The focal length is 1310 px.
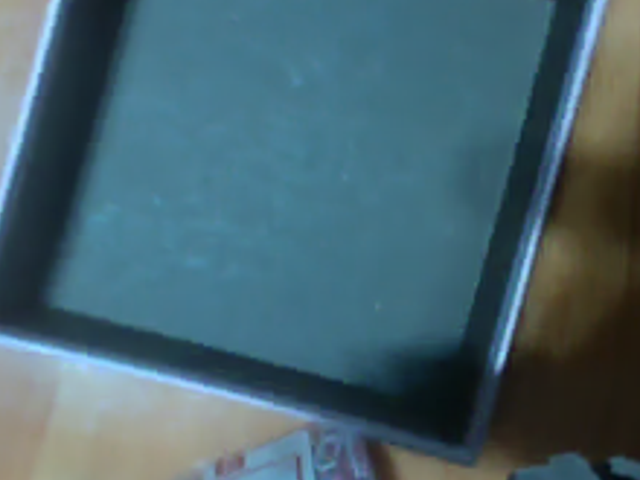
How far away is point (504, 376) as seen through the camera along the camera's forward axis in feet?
1.413

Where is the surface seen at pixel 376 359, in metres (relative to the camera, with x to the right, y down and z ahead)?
(0.019, 0.039, 0.429)

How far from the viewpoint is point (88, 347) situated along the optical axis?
37.6 cm

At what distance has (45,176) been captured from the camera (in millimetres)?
403

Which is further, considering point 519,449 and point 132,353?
point 519,449

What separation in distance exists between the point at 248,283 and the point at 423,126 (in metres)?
0.076

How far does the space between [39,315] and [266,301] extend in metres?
0.072

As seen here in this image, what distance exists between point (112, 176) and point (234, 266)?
0.159 feet

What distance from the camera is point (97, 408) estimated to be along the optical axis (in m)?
0.429

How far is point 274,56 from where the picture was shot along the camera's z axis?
0.423 m

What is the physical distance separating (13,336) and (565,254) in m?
0.179

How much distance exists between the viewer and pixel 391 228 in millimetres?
426

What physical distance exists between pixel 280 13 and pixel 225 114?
0.122 feet

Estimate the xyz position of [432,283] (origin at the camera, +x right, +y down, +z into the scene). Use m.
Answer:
(0.036, 0.014, 0.427)

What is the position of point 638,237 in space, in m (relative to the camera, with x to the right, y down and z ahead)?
(0.105, -0.001, 0.430)

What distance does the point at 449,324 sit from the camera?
0.428 meters

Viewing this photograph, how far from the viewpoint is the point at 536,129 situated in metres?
0.391

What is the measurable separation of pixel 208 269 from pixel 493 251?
3.61 inches

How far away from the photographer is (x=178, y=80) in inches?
16.63

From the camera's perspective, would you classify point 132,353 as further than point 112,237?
No
